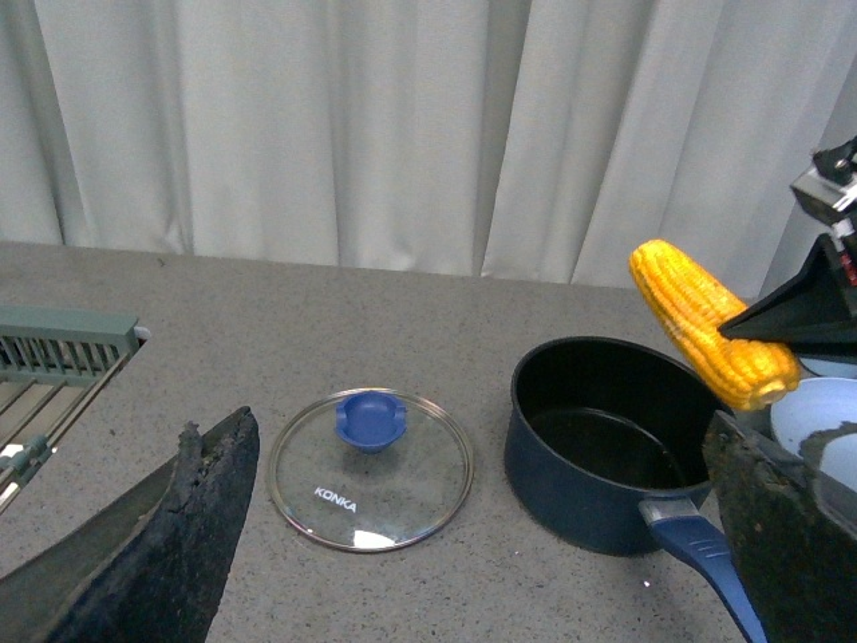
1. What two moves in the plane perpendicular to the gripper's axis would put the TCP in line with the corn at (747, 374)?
The gripper should go 15.4 cm right and 8.9 cm down.
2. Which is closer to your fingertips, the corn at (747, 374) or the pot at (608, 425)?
That would be the corn.
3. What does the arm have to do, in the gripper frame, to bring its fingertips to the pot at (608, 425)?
The TCP reaches the pot at (608, 425) after a tool-frame translation of 15.9 cm right, 25.9 cm down and 30.8 cm forward.
